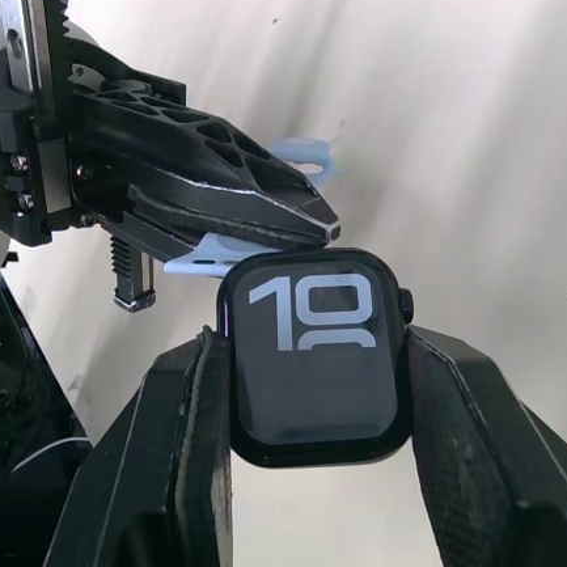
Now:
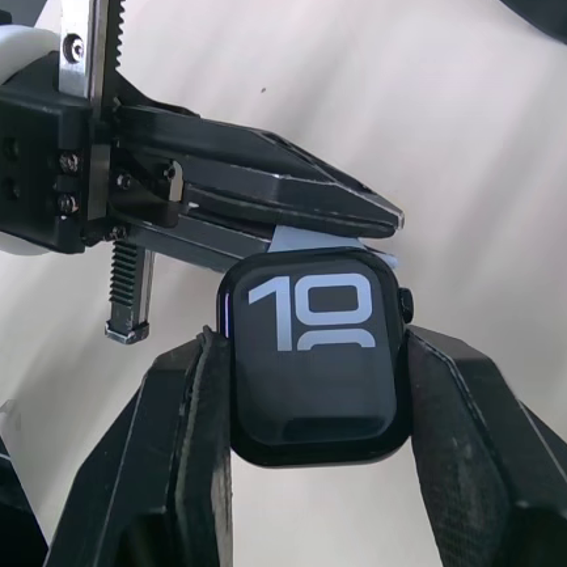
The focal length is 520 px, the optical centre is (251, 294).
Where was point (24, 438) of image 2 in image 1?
[95, 411]
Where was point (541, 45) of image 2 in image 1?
out of view
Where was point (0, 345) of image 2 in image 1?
[67, 327]
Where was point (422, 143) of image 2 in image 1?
[444, 36]
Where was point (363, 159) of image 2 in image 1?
[383, 69]
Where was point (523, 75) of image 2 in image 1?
out of view
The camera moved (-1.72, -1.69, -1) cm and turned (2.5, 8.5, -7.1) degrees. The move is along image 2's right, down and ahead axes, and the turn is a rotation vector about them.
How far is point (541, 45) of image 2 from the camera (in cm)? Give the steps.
In image 1: out of view, so can't triangulate
Depth by eye ≈ 19.1 cm
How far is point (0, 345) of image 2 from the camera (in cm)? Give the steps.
In image 1: (67, 327)
Lens distortion: small
Without the rotation = (67, 327) rotated by (-2.5, -8.5, 7.1) degrees = (-30, 323)
Disparity in x = -30 - 0 = -30 px
Pixels from centre = -30 - 251 = -281 px
Depth = (focal length * move right - pixels from centre * move ahead) / disparity = (520 * (-1.72) - (-281) * (-1)) / (-30) = (-894.4 - 281) / (-30) = -1175.4 / (-30) = 39.2 cm
